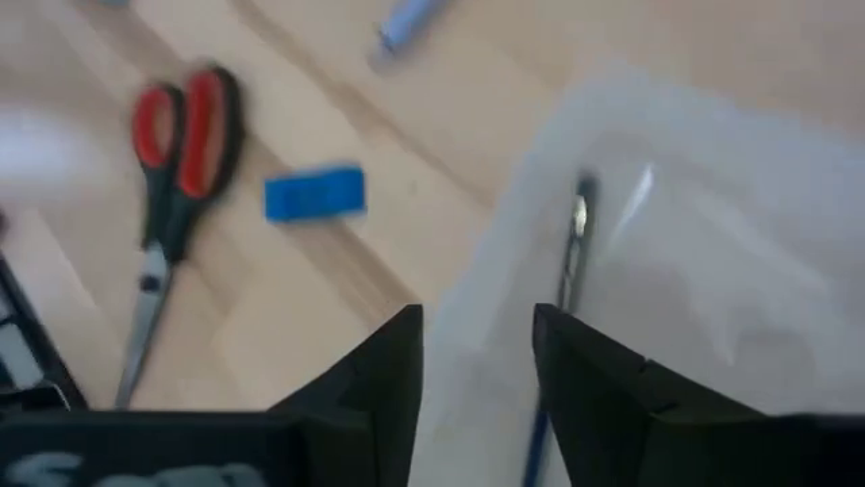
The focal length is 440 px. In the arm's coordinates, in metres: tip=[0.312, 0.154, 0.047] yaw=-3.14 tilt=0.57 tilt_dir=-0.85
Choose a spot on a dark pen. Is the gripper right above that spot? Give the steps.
Dark pen: pixel (575, 250)
Where the gripper would land: (522, 305)
Offset right in the picture ~ 0.019 m
Offset up in the picture ~ 0.019 m
Picture right, in the arm's axes = (cos(yaw), sin(yaw)) = (cos(-3.14), sin(-3.14)) = (-1.000, -0.002)
Picture up, in the arm's axes = (-sin(yaw), cos(yaw)) = (0.002, -1.000)
Move = offset right * picture right + offset up * picture up = 0.019 * (-1.000, -0.002) + 0.019 * (0.002, -1.000) = (-0.019, -0.019) m
New position = tip + move = (0.312, 0.154) + (-0.019, -0.019) = (0.293, 0.135) m
Distance to move = sqrt((-0.019)**2 + (-0.019)**2) = 0.027 m
Lined up (within 0.02 m)? 0.027 >= 0.02, so no
